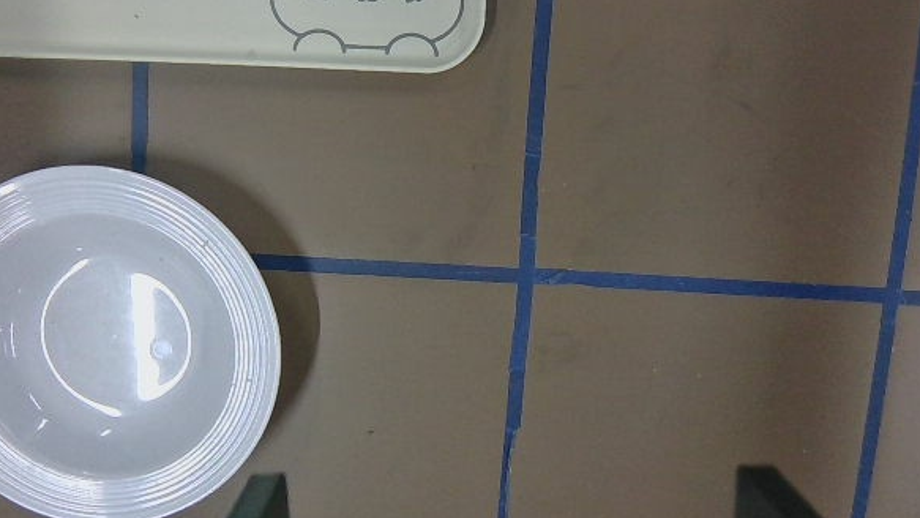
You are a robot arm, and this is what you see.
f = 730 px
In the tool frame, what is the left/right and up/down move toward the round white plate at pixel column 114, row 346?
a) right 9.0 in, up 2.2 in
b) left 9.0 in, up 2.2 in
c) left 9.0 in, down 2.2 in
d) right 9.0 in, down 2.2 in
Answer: c
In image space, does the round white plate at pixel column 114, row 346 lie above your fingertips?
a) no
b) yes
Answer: b
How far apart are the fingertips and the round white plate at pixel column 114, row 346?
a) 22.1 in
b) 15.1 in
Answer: b
